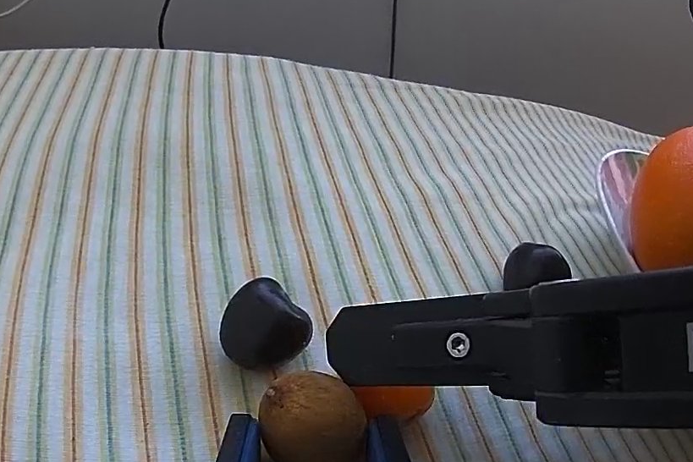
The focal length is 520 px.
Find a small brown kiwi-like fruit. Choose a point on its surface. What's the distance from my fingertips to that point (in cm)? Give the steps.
Where the fingertips would meet: pixel (312, 431), depth: about 13.1 cm
Small brown kiwi-like fruit: pixel (311, 419), depth: about 11.4 cm
Ahead = object depth - fingertip depth = 11.4 - 13.1 = -1.7 cm
Right of the fingertips: about 0.0 cm
Down from the fingertips: about -0.7 cm
Total distance = sqrt(ahead^2 + right^2 + down^2) = sqrt((-1.7)^2 + 0.0^2 + (-0.7)^2) = 1.8 cm
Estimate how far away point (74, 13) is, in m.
0.374
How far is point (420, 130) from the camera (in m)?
0.249
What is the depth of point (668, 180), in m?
0.140
